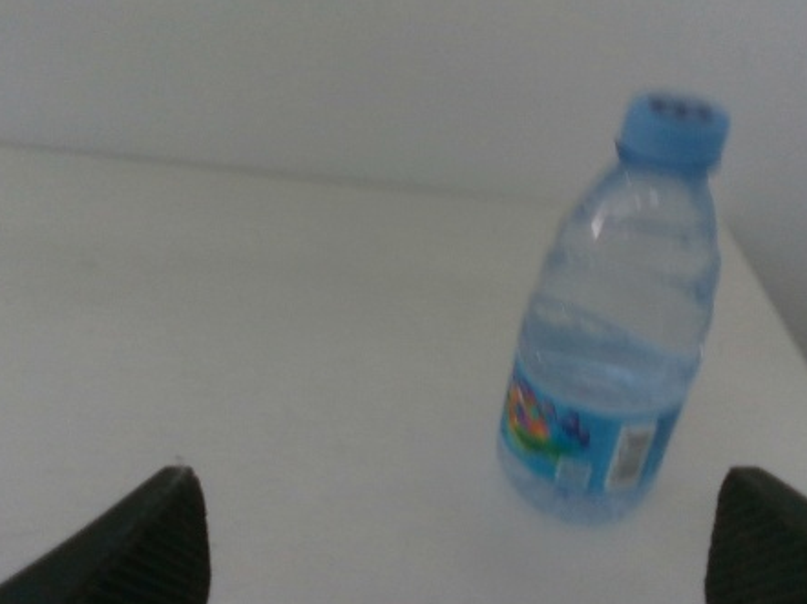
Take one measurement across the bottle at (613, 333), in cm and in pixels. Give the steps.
Actual span ~ 15.8 cm
Opposite edges: (554, 512), (692, 97)
Apparent span = sqrt((692 - 554)**2 + (512 - 97)**2) = 437 px
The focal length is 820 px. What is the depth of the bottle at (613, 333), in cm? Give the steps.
Depth = focal length * actual span / apparent span = 820 * 15.8 / 437 = 29.6 cm
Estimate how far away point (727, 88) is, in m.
0.531
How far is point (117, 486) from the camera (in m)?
0.318
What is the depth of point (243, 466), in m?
0.334
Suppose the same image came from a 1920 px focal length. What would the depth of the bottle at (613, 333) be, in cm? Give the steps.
Depth = focal length * actual span / apparent span = 1920 * 15.8 / 437 = 69.4 cm
